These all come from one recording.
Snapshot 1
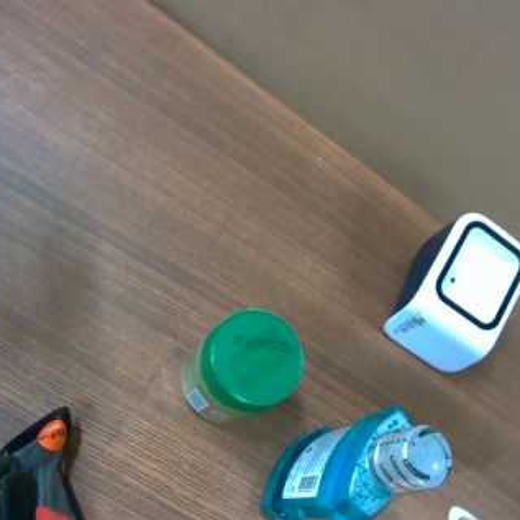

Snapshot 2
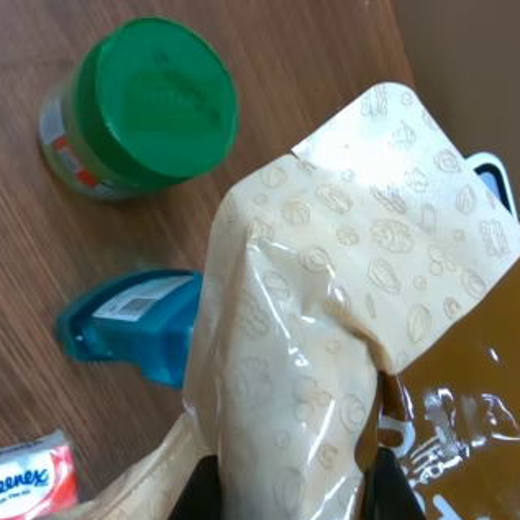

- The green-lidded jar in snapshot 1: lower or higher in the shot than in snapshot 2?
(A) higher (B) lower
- (B) lower
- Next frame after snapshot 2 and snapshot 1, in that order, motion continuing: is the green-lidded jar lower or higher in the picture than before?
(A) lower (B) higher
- (A) lower
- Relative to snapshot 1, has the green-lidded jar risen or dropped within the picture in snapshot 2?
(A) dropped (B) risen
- (B) risen
